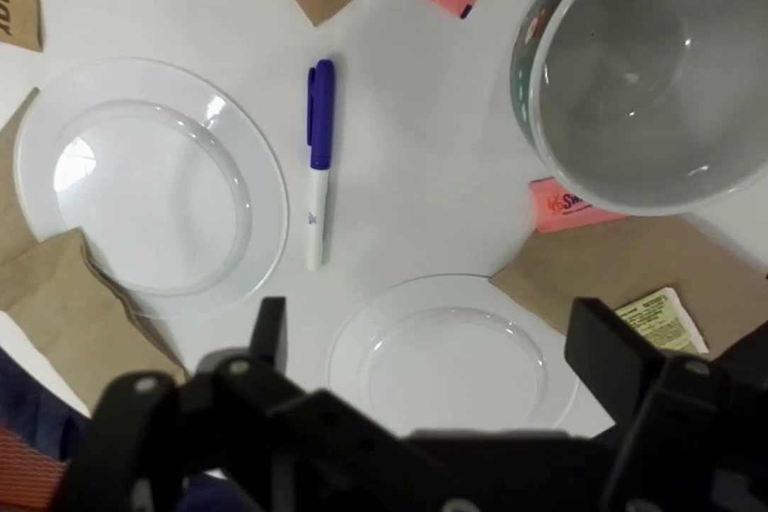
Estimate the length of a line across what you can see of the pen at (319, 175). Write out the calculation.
True size ≈ 13.6 cm
Endpoints: (317, 269), (322, 60)
Apparent size = √((322 − 317)² + (269 − 60)²) = 209 px
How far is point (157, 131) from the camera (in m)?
0.33
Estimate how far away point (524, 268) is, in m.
0.35
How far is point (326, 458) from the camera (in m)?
0.08
